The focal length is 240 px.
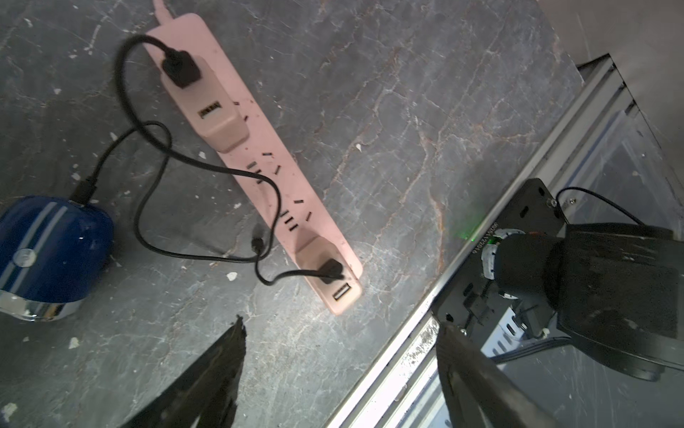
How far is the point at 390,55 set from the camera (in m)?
0.243

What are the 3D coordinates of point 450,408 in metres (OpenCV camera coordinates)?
(0.039, 0.068, 0.085)

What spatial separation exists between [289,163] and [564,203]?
0.342 metres

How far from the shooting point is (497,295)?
257 millimetres

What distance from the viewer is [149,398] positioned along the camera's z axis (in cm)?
18.2

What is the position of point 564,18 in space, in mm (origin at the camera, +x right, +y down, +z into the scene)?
(318, -247, 337)

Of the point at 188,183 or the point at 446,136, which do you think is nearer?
the point at 188,183

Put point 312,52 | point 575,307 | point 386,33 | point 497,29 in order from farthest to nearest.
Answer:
point 497,29 > point 386,33 > point 312,52 > point 575,307

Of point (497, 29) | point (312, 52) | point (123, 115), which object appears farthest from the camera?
point (497, 29)

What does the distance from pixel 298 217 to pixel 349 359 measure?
0.456 ft

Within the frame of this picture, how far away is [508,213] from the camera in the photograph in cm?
26.7

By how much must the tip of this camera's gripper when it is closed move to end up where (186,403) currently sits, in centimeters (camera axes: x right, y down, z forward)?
(-3.9, -0.3, -3.5)

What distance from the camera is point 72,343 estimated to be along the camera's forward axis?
171mm

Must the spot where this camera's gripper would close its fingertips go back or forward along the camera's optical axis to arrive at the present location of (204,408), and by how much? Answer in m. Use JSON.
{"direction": "back", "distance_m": 0.027}

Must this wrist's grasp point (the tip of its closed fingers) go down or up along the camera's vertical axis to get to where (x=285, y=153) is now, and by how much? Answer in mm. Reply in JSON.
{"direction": "up", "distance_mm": 87}

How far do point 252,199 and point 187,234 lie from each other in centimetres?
6.3

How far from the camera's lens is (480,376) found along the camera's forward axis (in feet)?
0.226

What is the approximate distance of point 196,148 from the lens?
0.195 meters

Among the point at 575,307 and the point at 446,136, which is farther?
the point at 446,136

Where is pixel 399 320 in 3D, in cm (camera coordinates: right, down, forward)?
(5.9, 10.9, 24.0)

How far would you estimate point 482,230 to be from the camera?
0.269 meters

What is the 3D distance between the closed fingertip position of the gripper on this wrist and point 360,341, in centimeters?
15.2

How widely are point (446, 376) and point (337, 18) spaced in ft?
0.882

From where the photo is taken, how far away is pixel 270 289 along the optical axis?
0.680 feet

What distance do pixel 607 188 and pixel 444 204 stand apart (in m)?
0.259

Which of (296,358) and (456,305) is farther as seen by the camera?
(456,305)

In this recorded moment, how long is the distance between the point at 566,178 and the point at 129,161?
46.5cm
